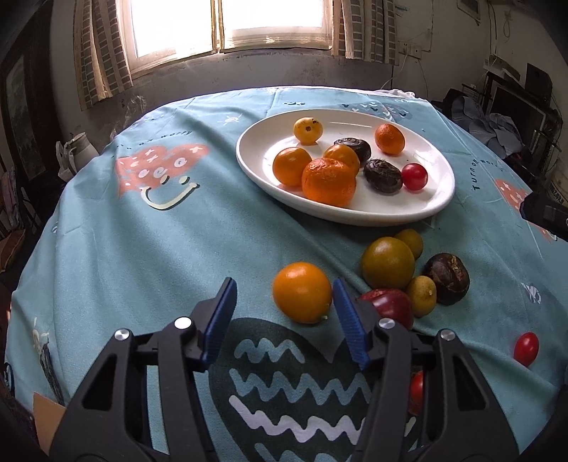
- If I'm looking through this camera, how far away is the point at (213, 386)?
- Approx. 3.8 in.
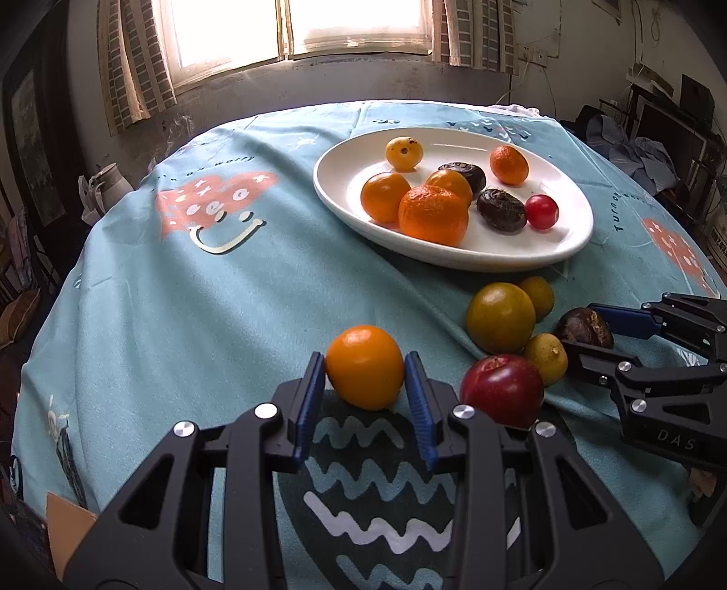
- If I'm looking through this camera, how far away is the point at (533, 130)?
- Approx. 14.9 in.
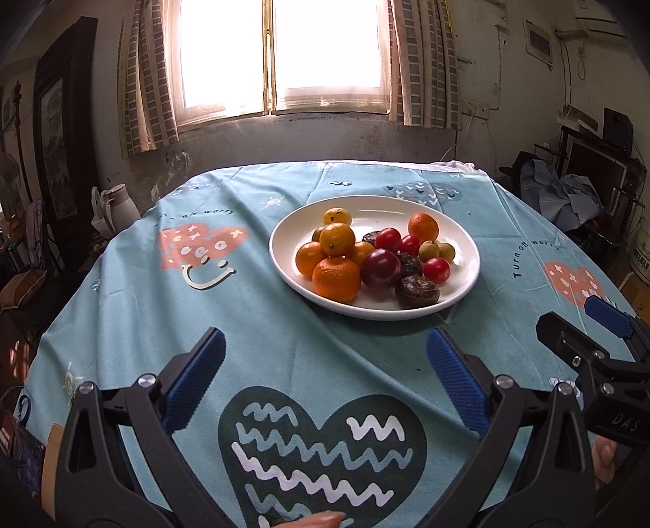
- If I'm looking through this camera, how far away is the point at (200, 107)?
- Approx. 37.7 in.
